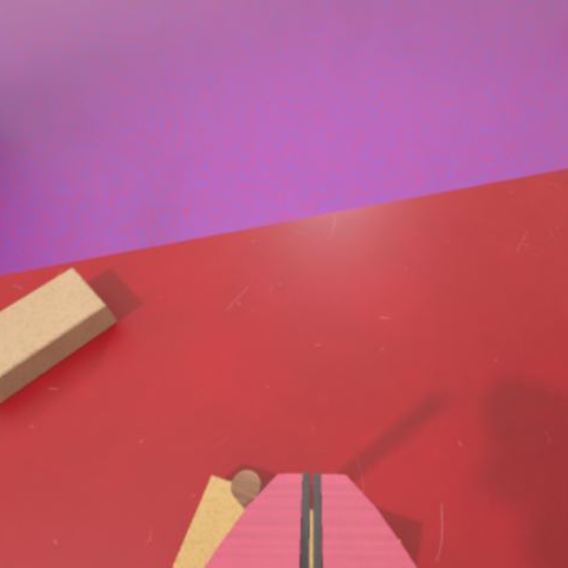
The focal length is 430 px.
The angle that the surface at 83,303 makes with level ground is 0°.
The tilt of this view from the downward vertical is 38°.
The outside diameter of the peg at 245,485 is 0.7 cm.
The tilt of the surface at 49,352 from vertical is 1°.
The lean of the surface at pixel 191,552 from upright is 90°.
